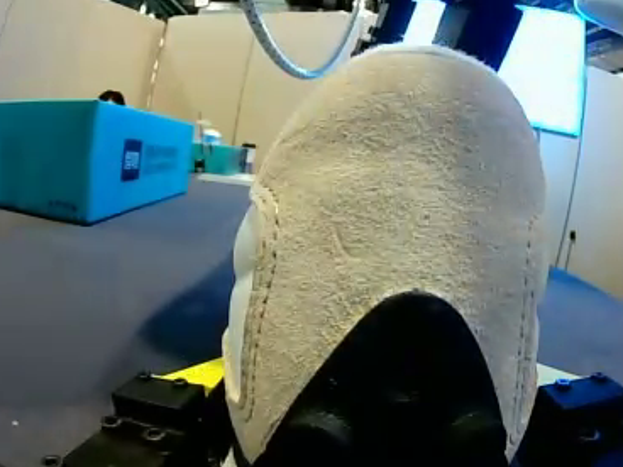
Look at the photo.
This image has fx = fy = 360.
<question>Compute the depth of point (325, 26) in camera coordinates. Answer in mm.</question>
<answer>Depth: 2161 millimeters.</answer>
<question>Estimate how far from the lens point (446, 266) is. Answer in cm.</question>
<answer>Close to 7.0 centimeters.</answer>
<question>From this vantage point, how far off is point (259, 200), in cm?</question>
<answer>Somewhere near 8.3 centimeters.</answer>
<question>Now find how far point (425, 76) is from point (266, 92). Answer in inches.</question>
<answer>Estimated: 97.8 inches.</answer>
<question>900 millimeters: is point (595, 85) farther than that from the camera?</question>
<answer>Yes.</answer>
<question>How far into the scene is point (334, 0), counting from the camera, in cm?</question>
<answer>Depth: 425.4 centimeters.</answer>
